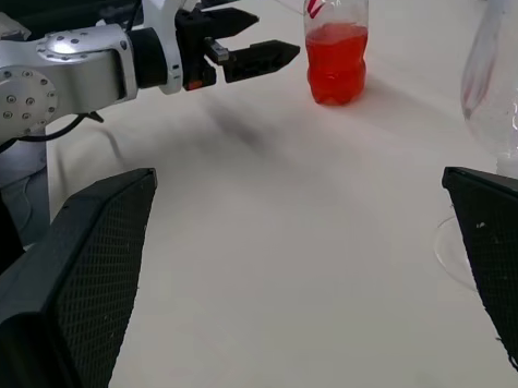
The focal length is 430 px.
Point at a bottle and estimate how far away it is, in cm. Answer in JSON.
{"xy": [336, 4], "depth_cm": 40.4}
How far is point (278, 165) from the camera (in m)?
0.393
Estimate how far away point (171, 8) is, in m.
0.347
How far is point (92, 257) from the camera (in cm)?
6.7
